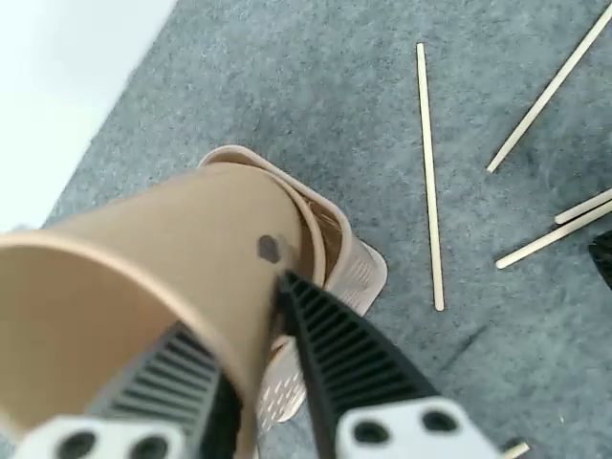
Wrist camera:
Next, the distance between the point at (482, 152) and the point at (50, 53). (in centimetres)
I'd say 33.6cm.

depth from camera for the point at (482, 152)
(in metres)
0.301m, roughly.

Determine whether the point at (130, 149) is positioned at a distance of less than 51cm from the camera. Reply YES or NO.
YES

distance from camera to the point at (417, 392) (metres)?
About 0.083m.

